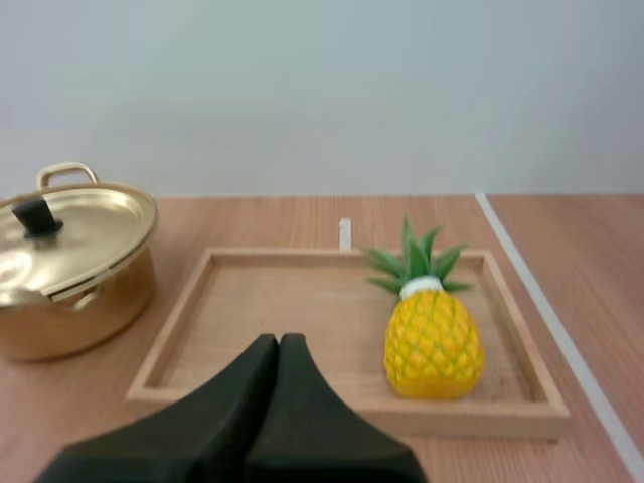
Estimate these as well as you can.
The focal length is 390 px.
From the camera, how far is the tray near column 482, row 415 in centimeters? Round it.
=> About 22 cm from the camera.
Which is closest to the camera between the spot at column 340, row 226 and the pineapple near column 432, row 342?
=> Pretty sure it's the pineapple near column 432, row 342.
Camera-wise, the spot at column 19, row 51 or the spot at column 517, row 461, which is closer?
=> Closer: the spot at column 517, row 461
What distance separates the spot at column 233, row 298 from the camera in centimeters? Round it.
=> It's roughly 33 cm from the lens.
How do the spot at column 418, row 417 and the spot at column 205, row 269 compare, which is closer to the camera?
=> The spot at column 418, row 417 is closer.
Estimate the true distance between the pineapple near column 432, row 342 and the tray near column 482, row 415. (in centimeters) Round it.
=> The distance is about 5 cm.
